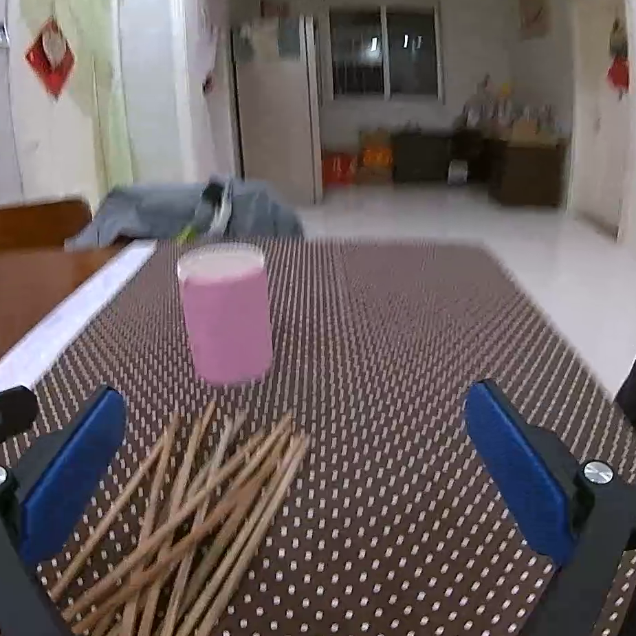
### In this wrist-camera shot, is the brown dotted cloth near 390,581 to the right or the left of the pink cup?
right

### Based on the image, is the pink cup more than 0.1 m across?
no

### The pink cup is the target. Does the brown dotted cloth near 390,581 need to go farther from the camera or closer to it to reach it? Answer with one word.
farther

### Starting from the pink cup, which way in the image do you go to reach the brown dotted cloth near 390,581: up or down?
down

